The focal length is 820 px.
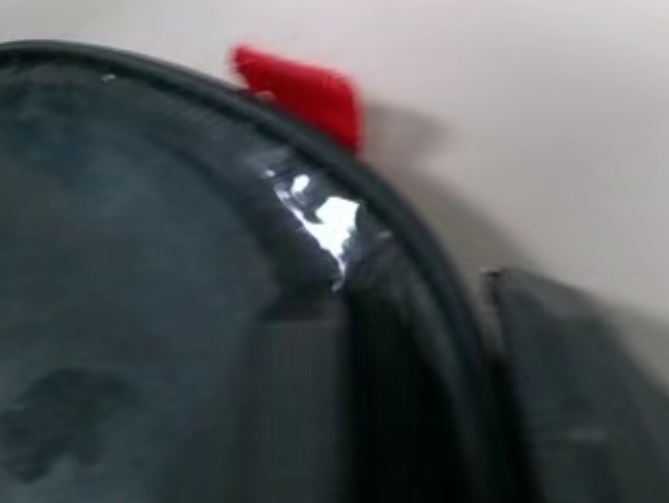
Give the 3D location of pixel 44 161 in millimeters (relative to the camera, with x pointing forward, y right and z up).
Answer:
(122, -43, 13)

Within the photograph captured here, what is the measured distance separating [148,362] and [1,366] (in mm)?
22

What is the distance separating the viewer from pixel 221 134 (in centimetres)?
11.3

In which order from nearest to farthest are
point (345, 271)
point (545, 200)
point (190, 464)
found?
point (190, 464) < point (345, 271) < point (545, 200)

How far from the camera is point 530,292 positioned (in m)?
0.084

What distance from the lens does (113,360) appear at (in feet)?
0.340

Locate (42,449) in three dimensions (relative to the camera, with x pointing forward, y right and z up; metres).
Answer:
(0.101, -0.036, -0.024)

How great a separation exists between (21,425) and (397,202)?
55 mm

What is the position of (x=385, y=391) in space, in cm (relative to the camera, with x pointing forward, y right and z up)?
(8.6, 0.6, -1.5)

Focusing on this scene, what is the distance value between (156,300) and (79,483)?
2.4 centimetres

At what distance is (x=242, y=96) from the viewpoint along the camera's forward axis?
0.378 ft

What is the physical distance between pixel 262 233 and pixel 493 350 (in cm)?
3.5

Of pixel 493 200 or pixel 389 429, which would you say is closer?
pixel 389 429

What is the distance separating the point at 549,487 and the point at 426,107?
90mm

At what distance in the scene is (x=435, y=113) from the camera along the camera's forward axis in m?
0.141

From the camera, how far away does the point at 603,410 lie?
6.8 centimetres

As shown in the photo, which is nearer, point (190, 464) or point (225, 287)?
point (190, 464)

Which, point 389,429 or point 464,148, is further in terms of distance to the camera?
point 464,148

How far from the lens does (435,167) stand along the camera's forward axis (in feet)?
0.444

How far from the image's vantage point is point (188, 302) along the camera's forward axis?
10.4 centimetres

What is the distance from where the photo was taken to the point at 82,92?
0.408 feet

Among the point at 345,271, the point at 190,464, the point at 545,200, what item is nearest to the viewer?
the point at 190,464
